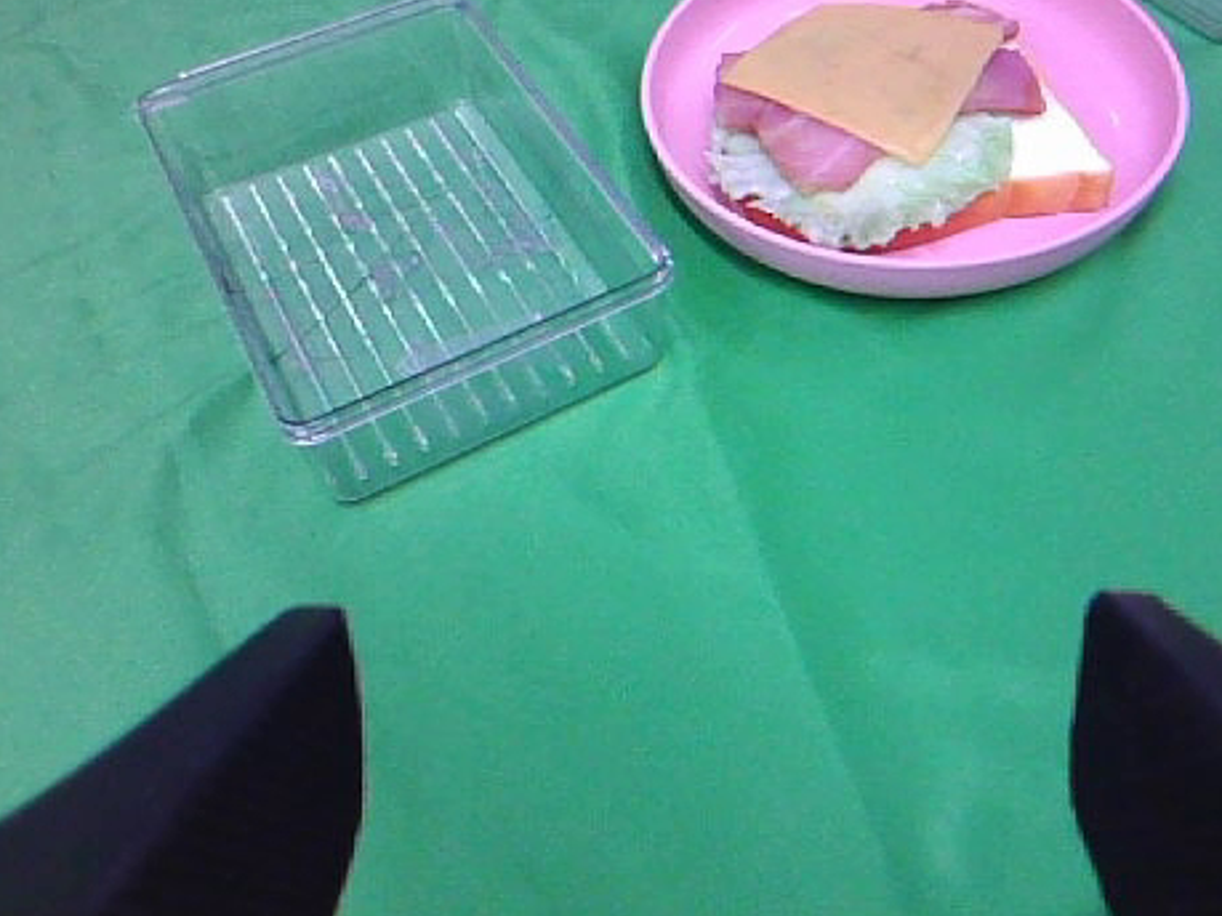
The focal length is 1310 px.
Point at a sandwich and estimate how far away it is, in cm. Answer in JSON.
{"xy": [871, 126], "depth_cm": 47.6}
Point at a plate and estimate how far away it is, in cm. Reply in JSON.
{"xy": [1108, 59], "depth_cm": 53.8}
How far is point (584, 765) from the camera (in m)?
0.37
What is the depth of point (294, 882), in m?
0.10
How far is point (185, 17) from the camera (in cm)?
61.0
